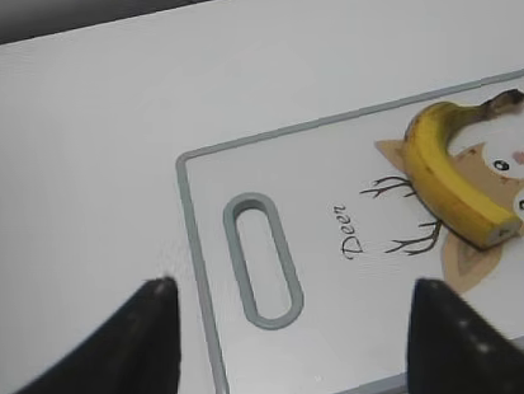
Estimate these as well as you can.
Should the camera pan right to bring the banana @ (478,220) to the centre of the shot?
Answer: Yes.
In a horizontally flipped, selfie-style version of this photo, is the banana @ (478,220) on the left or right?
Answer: Left.
